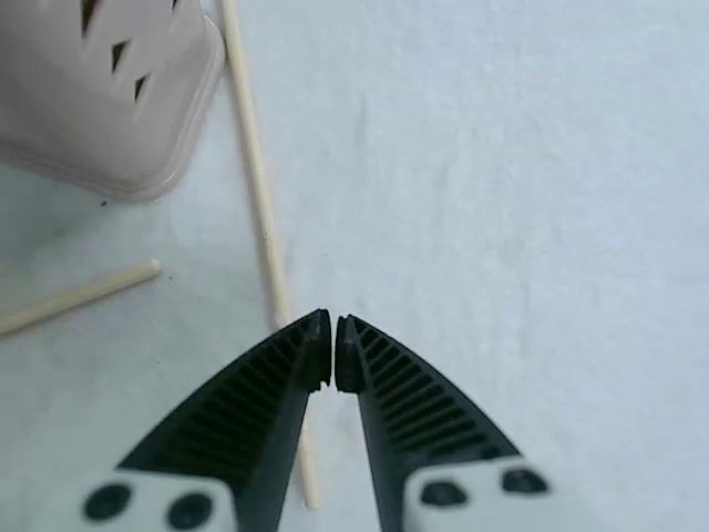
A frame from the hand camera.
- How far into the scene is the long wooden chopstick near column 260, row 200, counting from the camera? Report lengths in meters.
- Around 0.180 meters.
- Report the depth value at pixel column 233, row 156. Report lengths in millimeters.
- It's 182 millimeters away.
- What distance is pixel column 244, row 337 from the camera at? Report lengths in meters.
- 0.173 meters from the camera.
